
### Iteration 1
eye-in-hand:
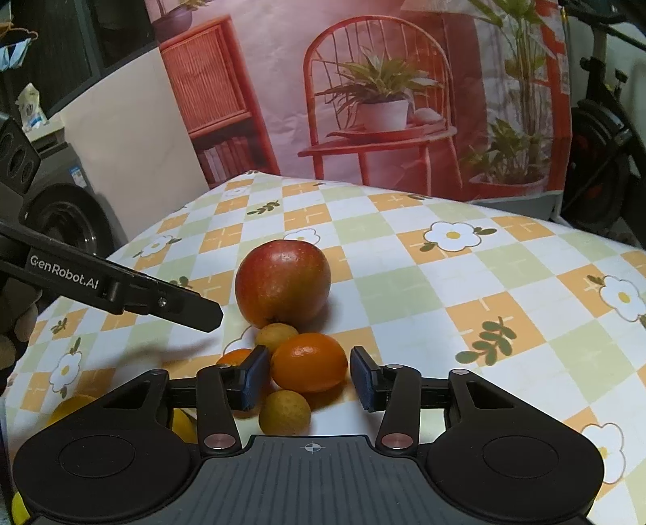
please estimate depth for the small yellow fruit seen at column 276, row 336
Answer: ~7.1 inches

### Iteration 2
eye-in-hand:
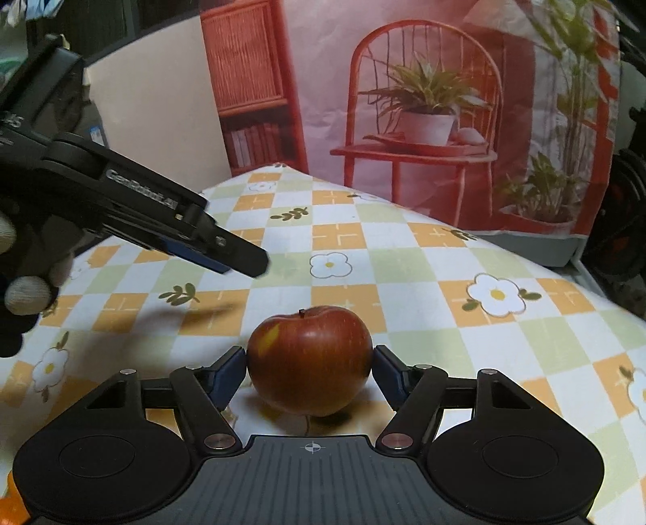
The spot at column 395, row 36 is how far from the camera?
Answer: ~20.7 inches
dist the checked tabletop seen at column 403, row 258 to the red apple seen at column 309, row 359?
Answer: ~7.7 inches
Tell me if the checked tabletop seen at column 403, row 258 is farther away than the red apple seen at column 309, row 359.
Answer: yep
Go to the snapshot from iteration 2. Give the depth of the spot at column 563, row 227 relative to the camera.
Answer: ~31.8 inches
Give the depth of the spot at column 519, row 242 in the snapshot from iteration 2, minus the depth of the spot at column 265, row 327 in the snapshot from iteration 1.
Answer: 26.9 inches
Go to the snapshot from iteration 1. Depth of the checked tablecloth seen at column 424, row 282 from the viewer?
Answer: ~9.0 inches
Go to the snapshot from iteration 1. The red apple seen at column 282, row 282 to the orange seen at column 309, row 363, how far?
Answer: ~2.2 inches
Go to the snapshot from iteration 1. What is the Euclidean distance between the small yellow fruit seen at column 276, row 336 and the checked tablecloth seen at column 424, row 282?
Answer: ~4.9 inches
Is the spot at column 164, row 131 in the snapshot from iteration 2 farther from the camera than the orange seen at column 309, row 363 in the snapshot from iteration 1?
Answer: yep
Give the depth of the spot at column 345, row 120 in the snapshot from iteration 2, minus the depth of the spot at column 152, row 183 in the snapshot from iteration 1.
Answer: -16.8 inches
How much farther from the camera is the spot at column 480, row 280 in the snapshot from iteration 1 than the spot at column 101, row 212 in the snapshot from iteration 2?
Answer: 3.8 inches
